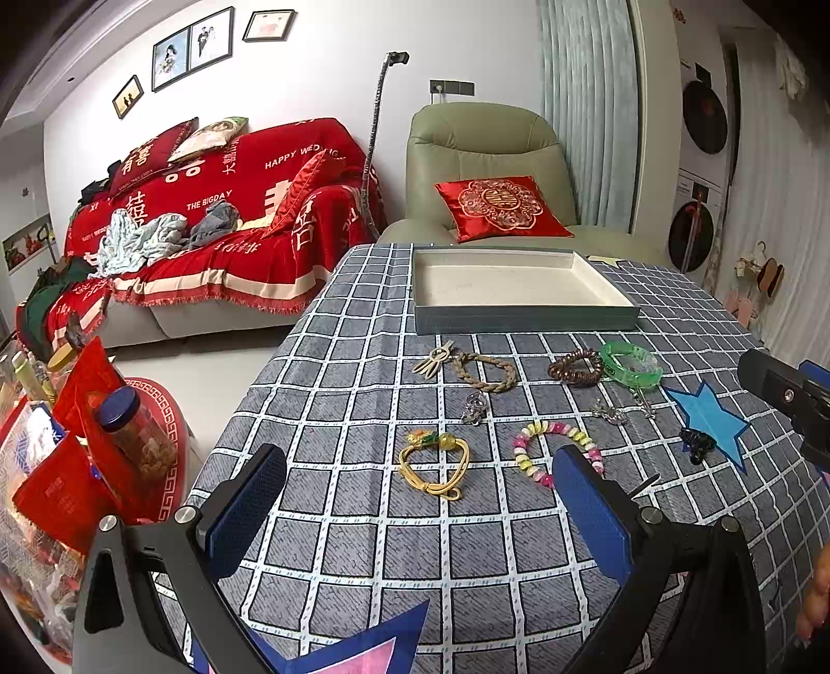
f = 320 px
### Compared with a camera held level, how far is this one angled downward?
34°.

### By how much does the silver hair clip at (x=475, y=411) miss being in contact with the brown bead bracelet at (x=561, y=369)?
7 centimetres.

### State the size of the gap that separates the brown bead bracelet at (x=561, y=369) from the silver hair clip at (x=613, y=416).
2 centimetres.

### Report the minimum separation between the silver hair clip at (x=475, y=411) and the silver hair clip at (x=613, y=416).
10 centimetres.

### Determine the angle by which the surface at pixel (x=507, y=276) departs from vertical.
90°.

